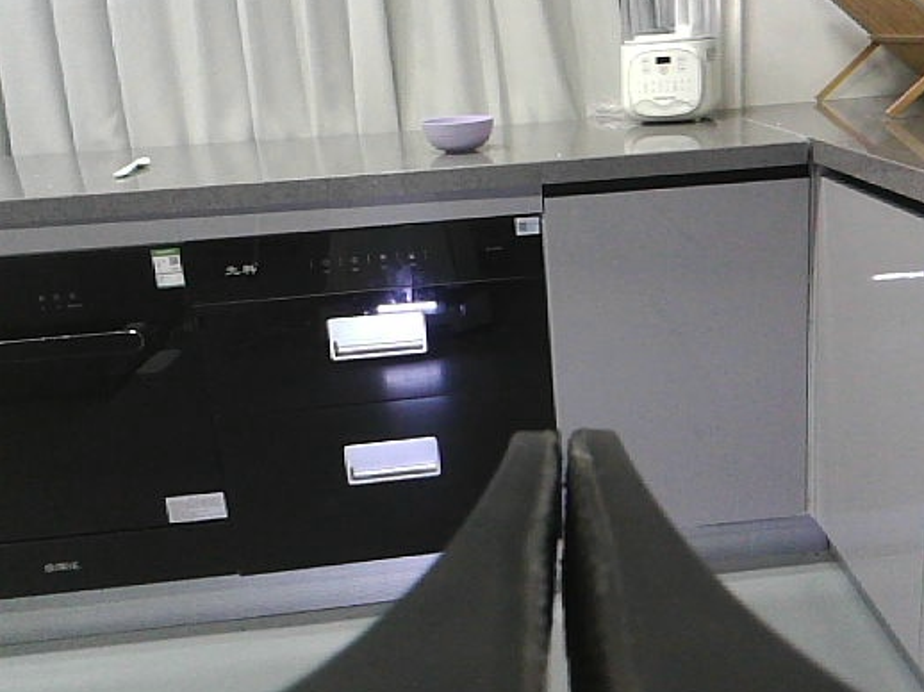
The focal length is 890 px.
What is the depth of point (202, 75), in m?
1.971
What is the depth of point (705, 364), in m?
1.590
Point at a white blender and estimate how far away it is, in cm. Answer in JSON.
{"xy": [669, 34], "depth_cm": 181.4}
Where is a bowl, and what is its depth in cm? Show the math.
Position in the image: (457, 134)
Opposite edges: (427, 138), (491, 131)
Apparent span = sqrt((491 - 427)^2 + (138 - 131)^2) = 64 px
True span: about 11.3 cm
Depth = focal length * true span / apparent span = 890 * 11.3 / 64 = 157.1 cm
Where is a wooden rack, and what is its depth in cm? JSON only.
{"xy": [907, 36], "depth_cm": 177.9}
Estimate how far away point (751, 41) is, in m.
2.058
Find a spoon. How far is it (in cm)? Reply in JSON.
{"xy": [131, 166], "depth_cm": 163.1}
